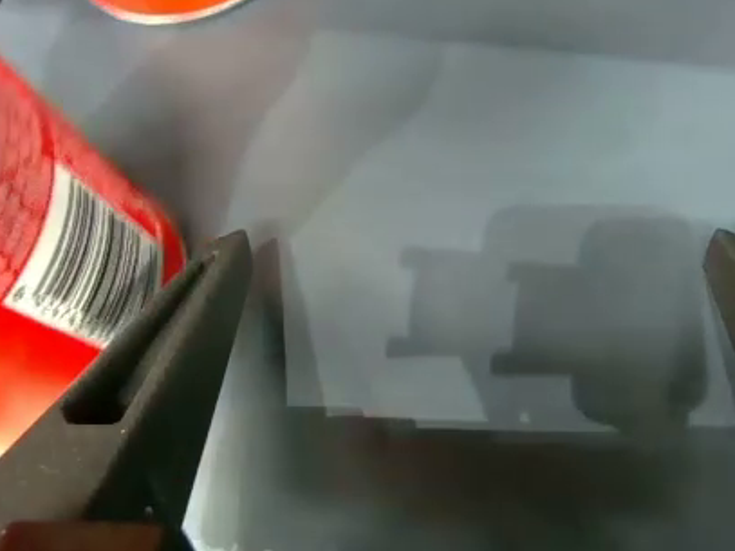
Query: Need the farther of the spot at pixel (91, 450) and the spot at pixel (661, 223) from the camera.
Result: My answer is the spot at pixel (661, 223).
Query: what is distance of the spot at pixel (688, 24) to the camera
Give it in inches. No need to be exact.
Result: About 6 in from the camera.
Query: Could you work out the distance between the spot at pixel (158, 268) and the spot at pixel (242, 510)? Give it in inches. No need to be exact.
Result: roughly 2 in
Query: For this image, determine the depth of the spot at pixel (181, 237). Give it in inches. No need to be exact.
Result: 6 in from the camera.
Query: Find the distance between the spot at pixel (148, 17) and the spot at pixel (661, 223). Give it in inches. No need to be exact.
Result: Around 6 in.
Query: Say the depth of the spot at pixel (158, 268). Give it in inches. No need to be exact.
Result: It's about 5 in away.
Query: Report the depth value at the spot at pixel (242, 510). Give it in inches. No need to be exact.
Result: Estimated at 5 in.
